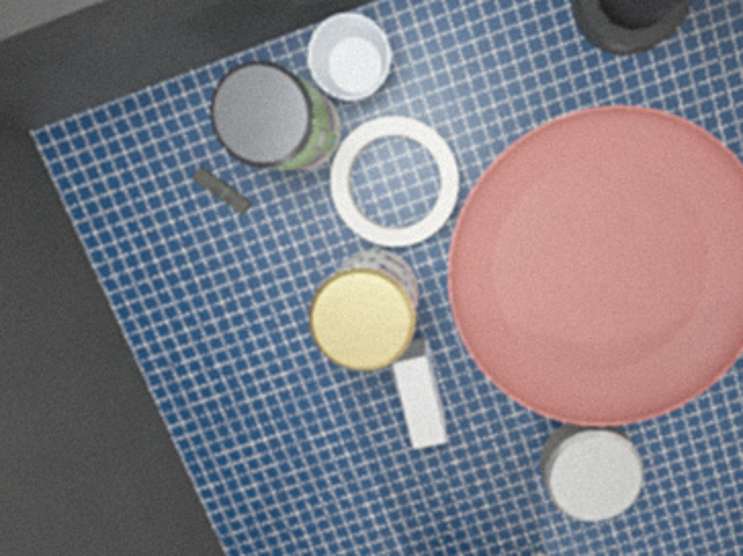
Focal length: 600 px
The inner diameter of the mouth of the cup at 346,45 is 0.06m.
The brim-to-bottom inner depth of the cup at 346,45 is 0.03m.
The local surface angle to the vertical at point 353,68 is 90 degrees.
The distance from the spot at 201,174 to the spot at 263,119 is 0.15m.
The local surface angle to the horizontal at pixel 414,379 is 0 degrees.
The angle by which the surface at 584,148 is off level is 22 degrees.
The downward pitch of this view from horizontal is 79 degrees.
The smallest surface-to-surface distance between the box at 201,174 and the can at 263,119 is 0.04m.
